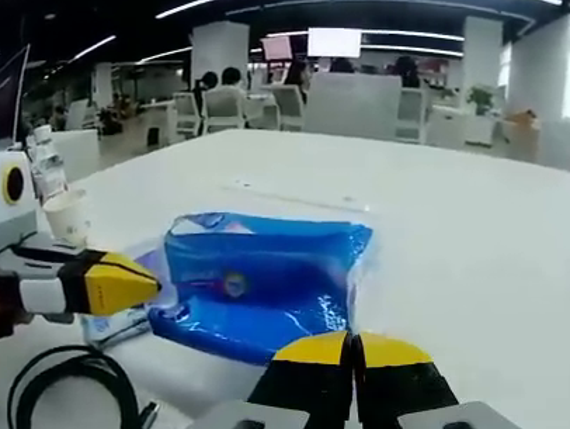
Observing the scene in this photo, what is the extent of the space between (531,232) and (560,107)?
4.171 m

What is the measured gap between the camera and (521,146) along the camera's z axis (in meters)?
2.314

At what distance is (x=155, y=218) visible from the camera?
45.3 centimetres

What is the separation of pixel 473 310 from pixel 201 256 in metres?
0.243

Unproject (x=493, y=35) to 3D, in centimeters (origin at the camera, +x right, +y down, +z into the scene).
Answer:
(372.1, -340.6, 381.6)

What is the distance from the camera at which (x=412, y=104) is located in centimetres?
220.2

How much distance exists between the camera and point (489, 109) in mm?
2629

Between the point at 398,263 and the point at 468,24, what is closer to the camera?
the point at 398,263

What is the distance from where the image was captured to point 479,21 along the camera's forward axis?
379.3 centimetres

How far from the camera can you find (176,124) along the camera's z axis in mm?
3666

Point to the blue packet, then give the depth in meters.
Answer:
[252, 294], 0.160 meters

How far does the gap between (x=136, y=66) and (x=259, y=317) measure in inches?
234.10

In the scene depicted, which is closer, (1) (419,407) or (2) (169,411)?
(1) (419,407)

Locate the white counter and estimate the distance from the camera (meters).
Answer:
(546, 266), 0.264 meters

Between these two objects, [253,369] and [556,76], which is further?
[556,76]

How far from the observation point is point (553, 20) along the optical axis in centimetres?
235.5

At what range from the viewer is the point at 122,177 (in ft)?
2.212

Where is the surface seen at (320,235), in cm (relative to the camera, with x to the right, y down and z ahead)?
(1.7, 1.0, 14.3)

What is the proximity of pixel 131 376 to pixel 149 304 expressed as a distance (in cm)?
8.4
